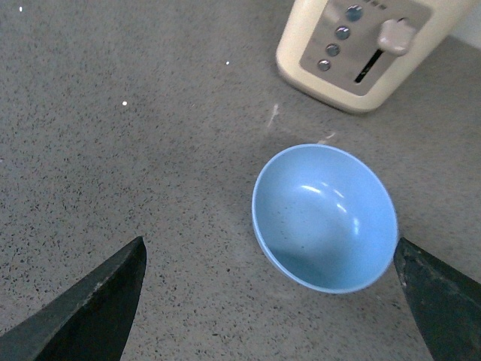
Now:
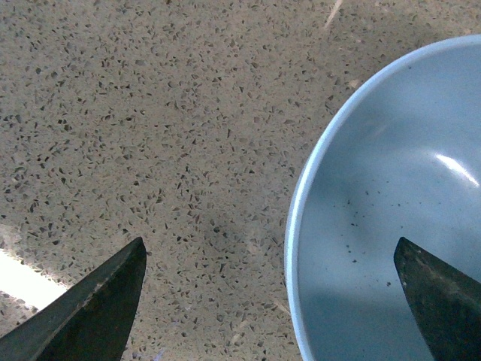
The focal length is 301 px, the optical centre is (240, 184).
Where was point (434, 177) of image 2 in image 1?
[314, 198]
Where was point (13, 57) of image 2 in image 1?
[115, 159]
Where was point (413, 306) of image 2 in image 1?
on the gripper
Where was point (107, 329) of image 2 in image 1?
on the gripper
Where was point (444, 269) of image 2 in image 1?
on the gripper
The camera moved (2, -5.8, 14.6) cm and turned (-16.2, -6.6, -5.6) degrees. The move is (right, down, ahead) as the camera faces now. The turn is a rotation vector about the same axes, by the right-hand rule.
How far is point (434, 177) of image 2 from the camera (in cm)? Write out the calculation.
Same point in image 1: (314, 198)
Lens distortion: small
Corrected for the turn = (314, 198) rotated by (16.2, 6.6, 5.6) degrees = (357, 120)
Disparity in x = 357 - 434 = -77 px
Pixels from centre = 357 - 240 = 117 px
Depth = (focal length * move right - pixels from centre * move ahead) / disparity = (301 * 2 - 117 * 14.6) / (-77) = (602 - 1708.2) / (-77) = -1106.2 / (-77) = 14.4 cm
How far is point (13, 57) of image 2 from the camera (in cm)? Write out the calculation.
Same point in image 1: (115, 159)
Lens distortion: small
Corrected for the turn = (115, 159) rotated by (16.2, 6.6, 5.6) degrees = (154, 61)
Disparity in x = 154 - 13 = 141 px
Pixels from centre = 154 - 240 = -86 px
Depth = (focal length * move right - pixels from centre * move ahead) / disparity = (301 * 2 - (-86) * 14.6) / 141 = (602 - (-1255.6)) / 141 = 1857.6 / 141 = 13.2 cm
